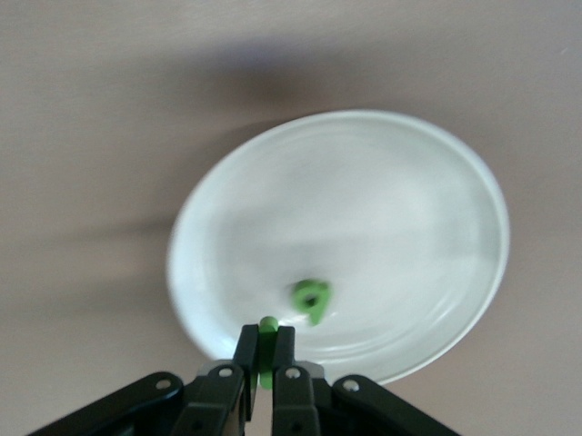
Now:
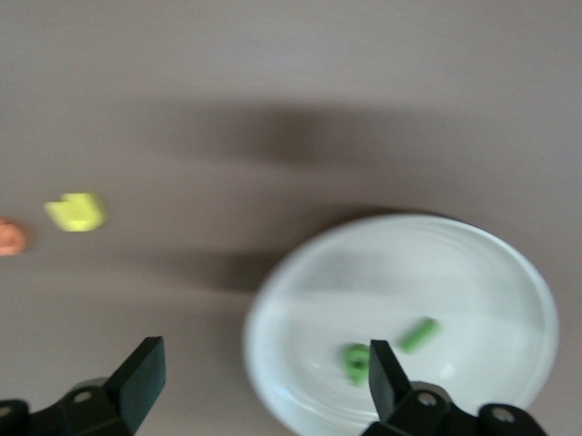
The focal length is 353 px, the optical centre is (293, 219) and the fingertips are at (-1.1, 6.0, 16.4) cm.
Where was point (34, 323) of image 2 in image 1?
out of view
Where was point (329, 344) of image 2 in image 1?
[273, 290]
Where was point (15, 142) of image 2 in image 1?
out of view
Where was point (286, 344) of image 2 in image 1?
[226, 301]
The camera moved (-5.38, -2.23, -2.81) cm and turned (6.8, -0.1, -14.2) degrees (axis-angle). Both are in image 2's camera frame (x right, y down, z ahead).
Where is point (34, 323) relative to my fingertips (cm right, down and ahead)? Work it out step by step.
Match in image 1: out of view, so can't triangulate
Depth by eye ≈ 27.0 cm
Right of the camera ≈ -20.1 cm
Down from the camera ≈ 8.1 cm
Offset = (right, down, depth) − fingertips = (-20.1, 8.1, 27.0) − (-1.1, 6.0, 16.4) = (-19.0, 2.1, 10.6) cm
Would closing now pinch that exact spot? no
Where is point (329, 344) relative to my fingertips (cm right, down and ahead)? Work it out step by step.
Match in image 1: (273, 290)
Lens distortion: small
Corrected for the turn = (273, 290) rotated by (-6.8, 0.1, 14.2) degrees = (250, 327)
Shift in x = 250 − 329 = -79 px
Pixels from centre = 250 − 293 = -43 px
Depth = (focal length × move right − pixels from centre × move ahead) ÷ shift = (353 × (-5.38) − (-43) × (-2.81)) ÷ (-79) = (-1899.14 − 120.83) ÷ (-79) = -2019.97 ÷ (-79) = 25.6 cm
Right of the camera = (x − centre x) × depth ÷ focal length = (329 − 293) × 25.6 ÷ 353 = 2.6 cm
Down from the camera = (y − centre y) × depth ÷ focal length = (344 − 219) × 25.6 ÷ 353 = 9.1 cm
Offset = (right, down, depth) − fingertips = (2.6, 9.1, 25.6) − (-1.1, 6.0, 16.4) = (3.7, 3.1, 9.2) cm
Would closing now pinch that exact spot? no
